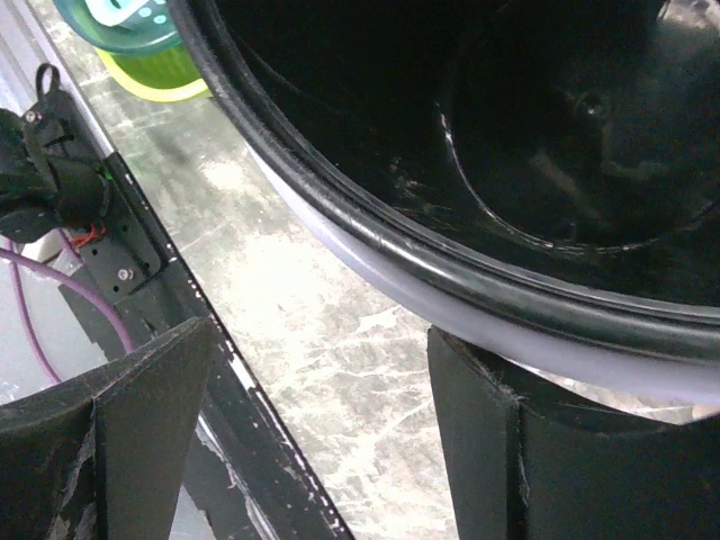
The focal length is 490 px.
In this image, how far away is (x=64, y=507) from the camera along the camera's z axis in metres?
0.070

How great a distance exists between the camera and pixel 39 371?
1.554 feet

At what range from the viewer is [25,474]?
0.060m

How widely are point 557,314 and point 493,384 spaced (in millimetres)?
18

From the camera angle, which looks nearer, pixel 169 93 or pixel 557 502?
pixel 557 502

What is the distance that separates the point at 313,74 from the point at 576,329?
0.395 ft

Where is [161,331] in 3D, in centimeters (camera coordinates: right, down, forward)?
(-18.3, 5.6, 44.1)

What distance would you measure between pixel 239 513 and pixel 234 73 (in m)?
0.429

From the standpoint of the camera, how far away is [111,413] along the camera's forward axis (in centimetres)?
8.3

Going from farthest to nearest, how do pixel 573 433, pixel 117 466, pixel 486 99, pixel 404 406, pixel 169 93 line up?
1. pixel 404 406
2. pixel 169 93
3. pixel 486 99
4. pixel 117 466
5. pixel 573 433

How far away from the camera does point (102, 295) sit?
0.443 meters

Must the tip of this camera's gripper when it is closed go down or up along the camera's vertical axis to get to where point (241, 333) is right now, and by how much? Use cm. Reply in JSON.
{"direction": "down", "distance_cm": 3.8}

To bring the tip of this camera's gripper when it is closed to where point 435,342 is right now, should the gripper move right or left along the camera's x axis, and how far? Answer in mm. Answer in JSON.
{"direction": "right", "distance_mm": 34}

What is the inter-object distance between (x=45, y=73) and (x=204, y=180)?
19.5 centimetres

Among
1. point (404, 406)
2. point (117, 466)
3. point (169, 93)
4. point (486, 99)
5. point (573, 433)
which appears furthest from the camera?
point (404, 406)

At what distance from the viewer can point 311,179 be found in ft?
0.354

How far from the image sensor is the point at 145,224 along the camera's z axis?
0.436 m

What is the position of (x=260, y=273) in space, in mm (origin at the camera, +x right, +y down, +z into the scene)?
(-87, 3, 422)

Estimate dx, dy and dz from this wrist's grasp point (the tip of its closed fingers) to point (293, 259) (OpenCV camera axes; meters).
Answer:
(-0.045, -0.027, 0.265)

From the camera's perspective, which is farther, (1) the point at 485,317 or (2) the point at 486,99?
(2) the point at 486,99

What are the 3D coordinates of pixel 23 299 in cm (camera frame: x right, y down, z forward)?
(-33.8, 3.0, 47.0)

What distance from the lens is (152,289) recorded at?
441 millimetres

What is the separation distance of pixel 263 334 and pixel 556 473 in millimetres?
379

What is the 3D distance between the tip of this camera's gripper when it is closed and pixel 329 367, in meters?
0.275

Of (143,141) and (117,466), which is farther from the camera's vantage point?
(143,141)

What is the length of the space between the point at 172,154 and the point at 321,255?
16.5 centimetres

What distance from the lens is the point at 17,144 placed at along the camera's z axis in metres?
0.325
